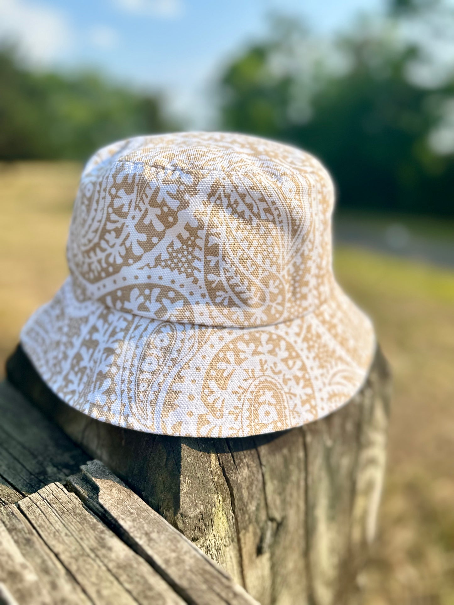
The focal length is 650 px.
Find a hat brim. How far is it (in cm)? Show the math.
Location: (199, 366)
Opposite edges: (30, 359), (367, 371)
Size in pixels = √((367 − 30)² + (371 − 359)²) = 337 px
Real size ≈ 25.1 cm
Distance from the camera = focal length × real size ÷ size in pixels = 650 × 25.1 ÷ 337 = 48.4 cm
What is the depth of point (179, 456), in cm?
46.8
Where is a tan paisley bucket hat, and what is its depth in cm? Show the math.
Location: (203, 292)
Opposite edges: (69, 268), (367, 319)
Size in pixels = √((367 − 69)² + (319 − 268)²) = 302 px
Real size ≈ 22.5 cm
Distance from the camera = focal length × real size ÷ size in pixels = 650 × 22.5 ÷ 302 = 48.4 cm
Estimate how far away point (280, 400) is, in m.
0.484
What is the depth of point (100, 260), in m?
0.504
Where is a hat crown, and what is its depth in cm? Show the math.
Location: (203, 230)
Opposite edges: (71, 225), (330, 236)
Size in pixels = √((330 − 71)² + (236 − 225)²) = 259 px
Real size ≈ 19.4 cm
Distance from the camera = focal length × real size ÷ size in pixels = 650 × 19.4 ÷ 259 = 48.7 cm
